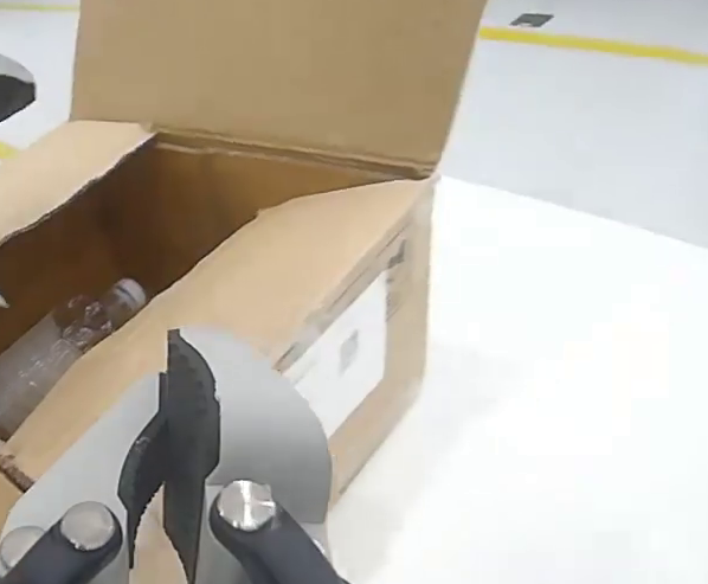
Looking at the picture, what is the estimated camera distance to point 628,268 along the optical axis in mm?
496

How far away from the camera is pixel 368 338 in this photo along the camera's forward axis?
0.986 feet

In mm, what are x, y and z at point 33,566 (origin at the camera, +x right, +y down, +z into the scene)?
(-43, 38, 65)

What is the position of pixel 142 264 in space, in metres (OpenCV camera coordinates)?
(-0.180, -0.025, 0.466)

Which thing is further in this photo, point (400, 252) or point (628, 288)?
point (628, 288)

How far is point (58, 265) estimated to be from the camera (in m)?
0.40

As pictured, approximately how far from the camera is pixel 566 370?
424 mm

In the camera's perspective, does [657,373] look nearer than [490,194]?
Yes

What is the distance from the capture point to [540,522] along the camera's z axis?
13.40 inches

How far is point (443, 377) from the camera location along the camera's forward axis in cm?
42.2

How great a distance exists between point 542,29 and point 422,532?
2400mm

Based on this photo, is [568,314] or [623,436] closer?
[623,436]

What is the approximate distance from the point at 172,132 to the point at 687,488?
14.92 inches

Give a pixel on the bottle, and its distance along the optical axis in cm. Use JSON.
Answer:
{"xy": [64, 337], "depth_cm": 40.5}

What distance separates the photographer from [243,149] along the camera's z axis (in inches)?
14.10

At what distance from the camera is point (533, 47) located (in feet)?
7.56

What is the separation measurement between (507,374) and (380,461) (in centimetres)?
10.9

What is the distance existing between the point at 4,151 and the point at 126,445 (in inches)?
106.06
